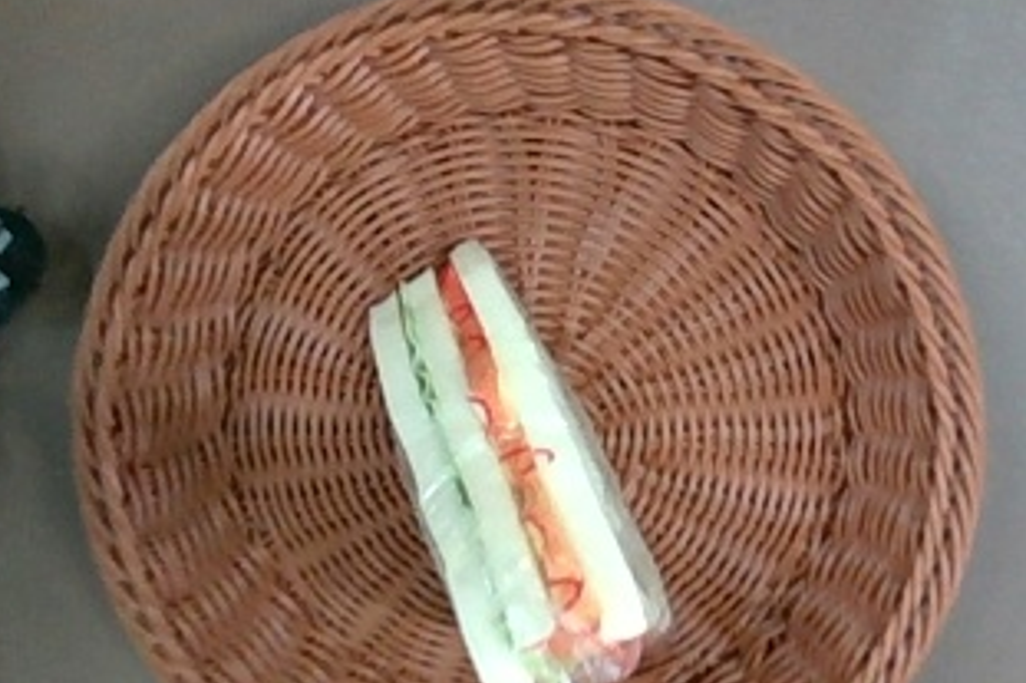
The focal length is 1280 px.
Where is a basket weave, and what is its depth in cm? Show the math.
Pixel: (727, 268)
Edge pixels: (77, 425), (981, 425)
Apparent size = 981 - 77 = 904 px
Real size ≈ 28.9 cm
Depth = focal length · real size / apparent size = 1280 · 28.9 / 904 = 40.9 cm
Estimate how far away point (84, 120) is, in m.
0.449
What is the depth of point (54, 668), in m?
0.490
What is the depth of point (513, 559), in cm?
35.8
